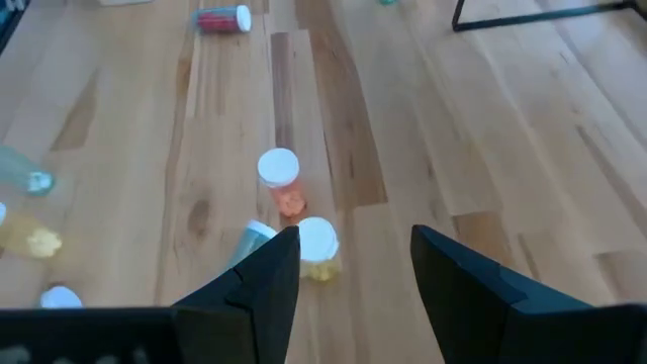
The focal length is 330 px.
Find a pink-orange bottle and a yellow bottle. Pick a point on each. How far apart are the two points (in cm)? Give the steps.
Pink-orange bottle: pixel (277, 162), depth ≈ 21.0 cm
Yellow bottle: pixel (27, 239), depth ≈ 25.8 cm
Gap in the image plane ≈ 21.6 cm
Depth gap = 25.8 - 21.0 = 4.8 cm
Total distance = √(gap in the image plane² + depth gap²) = √(21.6² + 4.8²) = 22.1 cm
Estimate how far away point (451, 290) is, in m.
0.078
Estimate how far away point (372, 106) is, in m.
0.310
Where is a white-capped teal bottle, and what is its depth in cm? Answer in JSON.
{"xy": [23, 175], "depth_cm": 28.6}
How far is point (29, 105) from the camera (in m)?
0.333
